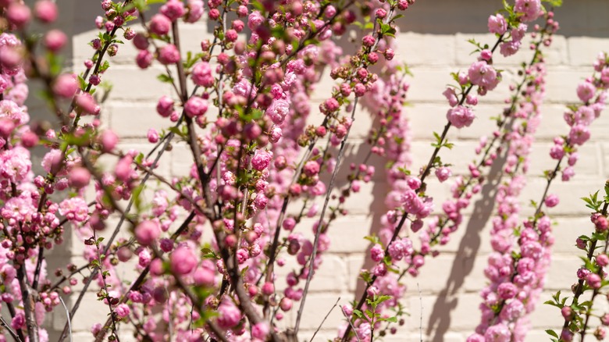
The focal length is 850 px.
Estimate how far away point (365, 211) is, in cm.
169.7
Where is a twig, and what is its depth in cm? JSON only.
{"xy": [322, 219], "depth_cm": 113.6}
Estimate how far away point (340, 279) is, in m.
1.669
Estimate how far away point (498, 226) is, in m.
1.692
